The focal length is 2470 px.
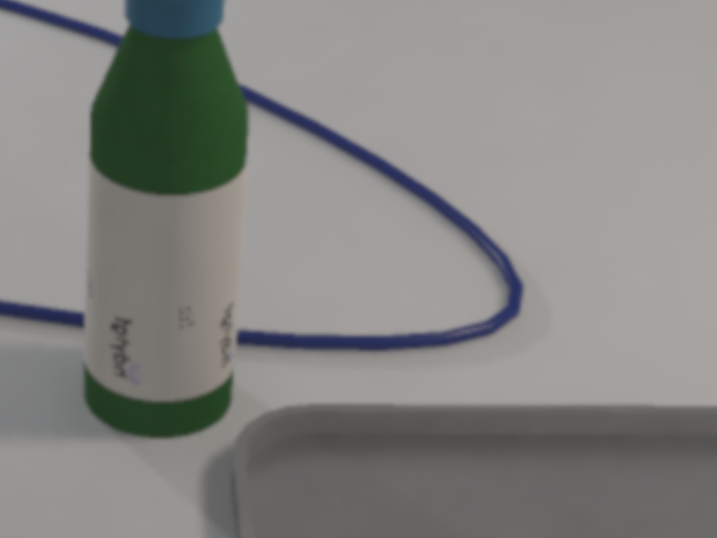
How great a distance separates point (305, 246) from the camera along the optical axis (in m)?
0.893

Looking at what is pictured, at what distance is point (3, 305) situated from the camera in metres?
0.837

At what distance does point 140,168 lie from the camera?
73.7 cm

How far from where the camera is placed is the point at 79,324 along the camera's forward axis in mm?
835

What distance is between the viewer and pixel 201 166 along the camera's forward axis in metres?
0.738
